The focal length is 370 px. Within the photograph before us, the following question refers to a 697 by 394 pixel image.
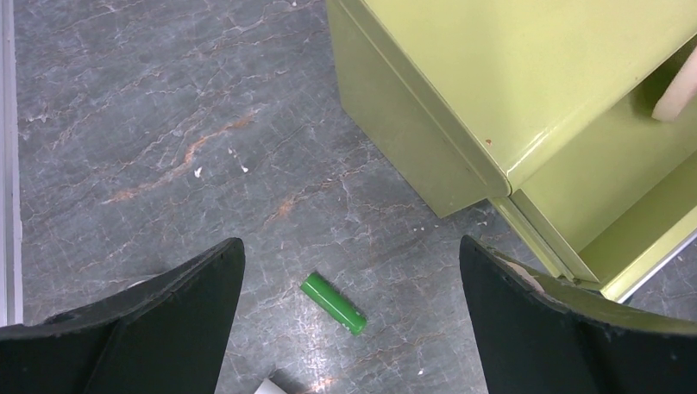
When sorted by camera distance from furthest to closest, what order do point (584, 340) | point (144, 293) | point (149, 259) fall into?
point (149, 259) > point (144, 293) > point (584, 340)

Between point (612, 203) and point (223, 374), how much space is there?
14.31 inches

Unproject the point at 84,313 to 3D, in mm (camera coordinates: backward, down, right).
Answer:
(-78, 24, -55)

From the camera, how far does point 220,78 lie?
15.38 inches

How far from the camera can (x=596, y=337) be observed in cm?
6.5

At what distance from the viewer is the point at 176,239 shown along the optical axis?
14.48 inches

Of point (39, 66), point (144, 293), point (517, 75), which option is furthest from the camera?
point (39, 66)

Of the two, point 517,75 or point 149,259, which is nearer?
point 517,75

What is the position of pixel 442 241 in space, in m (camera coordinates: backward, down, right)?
(-0.356, 0.043, 0.091)

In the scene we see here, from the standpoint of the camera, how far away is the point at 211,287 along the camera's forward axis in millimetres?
114

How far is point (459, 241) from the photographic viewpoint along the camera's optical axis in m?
0.356

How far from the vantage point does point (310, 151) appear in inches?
14.76

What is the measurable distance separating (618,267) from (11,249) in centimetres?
52.5

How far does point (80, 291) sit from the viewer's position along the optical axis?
0.364 meters

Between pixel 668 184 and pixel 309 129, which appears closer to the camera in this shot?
pixel 668 184

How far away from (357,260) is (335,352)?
87mm

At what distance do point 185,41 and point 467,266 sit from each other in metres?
0.389

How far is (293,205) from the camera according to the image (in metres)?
0.368

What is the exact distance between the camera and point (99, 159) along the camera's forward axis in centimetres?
38.3

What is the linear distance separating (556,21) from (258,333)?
13.11 inches

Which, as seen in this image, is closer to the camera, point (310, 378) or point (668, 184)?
point (668, 184)

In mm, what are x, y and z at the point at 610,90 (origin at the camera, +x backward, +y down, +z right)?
(-188, -55, 135)

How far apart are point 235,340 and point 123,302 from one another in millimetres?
294
